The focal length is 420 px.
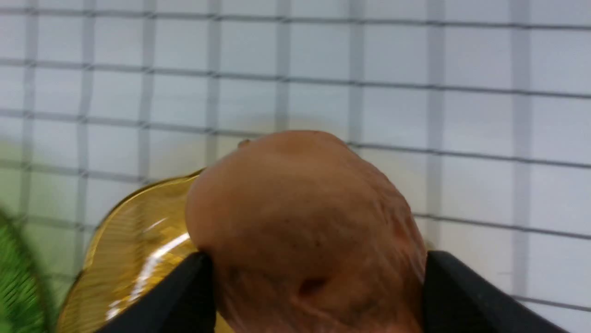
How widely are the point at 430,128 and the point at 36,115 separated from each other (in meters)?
0.273

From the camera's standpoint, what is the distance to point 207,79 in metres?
0.278

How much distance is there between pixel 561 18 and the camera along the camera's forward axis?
240 millimetres

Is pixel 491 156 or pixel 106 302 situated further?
pixel 106 302

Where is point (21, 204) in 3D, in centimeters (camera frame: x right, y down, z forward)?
(-20.4, 2.2, 30.3)

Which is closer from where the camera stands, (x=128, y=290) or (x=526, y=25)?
(x=526, y=25)

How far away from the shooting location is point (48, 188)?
0.299 m

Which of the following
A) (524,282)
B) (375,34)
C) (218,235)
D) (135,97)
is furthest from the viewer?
(135,97)

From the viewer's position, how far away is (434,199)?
9.82 inches

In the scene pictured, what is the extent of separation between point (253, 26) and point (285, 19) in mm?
22

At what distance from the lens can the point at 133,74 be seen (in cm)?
28.9

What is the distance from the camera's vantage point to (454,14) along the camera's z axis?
0.251m

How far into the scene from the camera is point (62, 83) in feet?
0.985

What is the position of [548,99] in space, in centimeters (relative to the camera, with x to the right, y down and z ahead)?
(13.9, -4.2, 24.0)

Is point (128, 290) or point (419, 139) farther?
point (128, 290)

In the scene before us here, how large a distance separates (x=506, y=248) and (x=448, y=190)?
4.5cm

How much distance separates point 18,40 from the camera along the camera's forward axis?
30.8cm

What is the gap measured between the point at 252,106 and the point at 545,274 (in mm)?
200

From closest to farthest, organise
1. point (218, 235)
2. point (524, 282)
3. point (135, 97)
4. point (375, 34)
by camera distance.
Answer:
1. point (218, 235)
2. point (524, 282)
3. point (375, 34)
4. point (135, 97)

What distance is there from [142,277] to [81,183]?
0.267 ft

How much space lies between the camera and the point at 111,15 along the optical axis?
29.4 centimetres

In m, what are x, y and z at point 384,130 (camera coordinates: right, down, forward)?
(0.049, -0.027, 0.256)

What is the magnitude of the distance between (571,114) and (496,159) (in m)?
0.047
